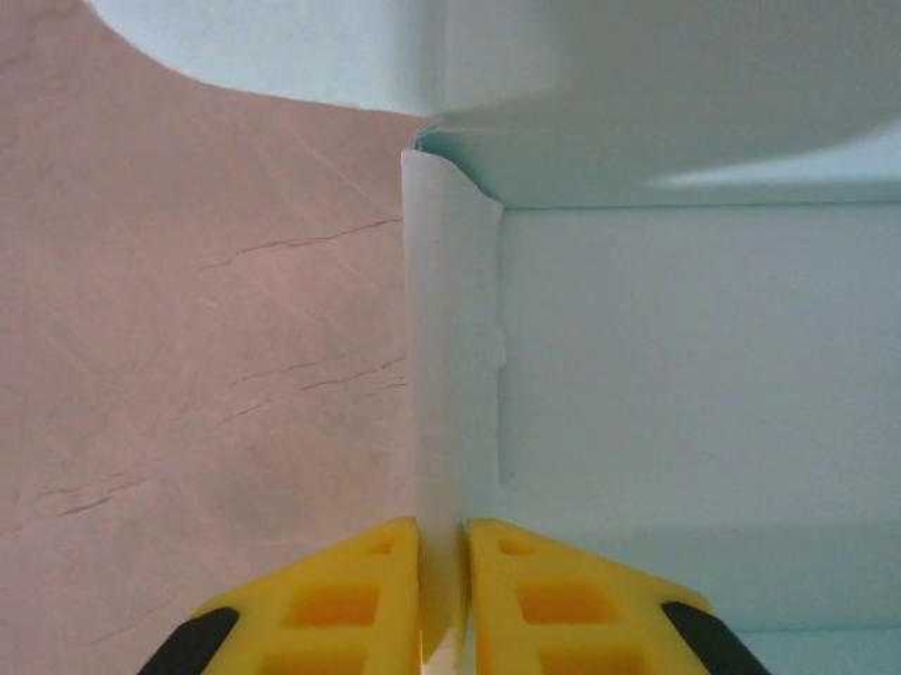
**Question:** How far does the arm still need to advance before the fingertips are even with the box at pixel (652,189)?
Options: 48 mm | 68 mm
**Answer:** 48 mm

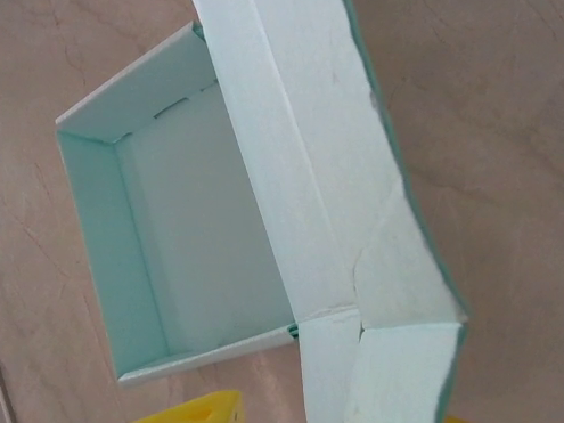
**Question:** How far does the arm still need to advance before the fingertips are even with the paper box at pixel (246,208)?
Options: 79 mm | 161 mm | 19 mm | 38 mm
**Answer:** 161 mm

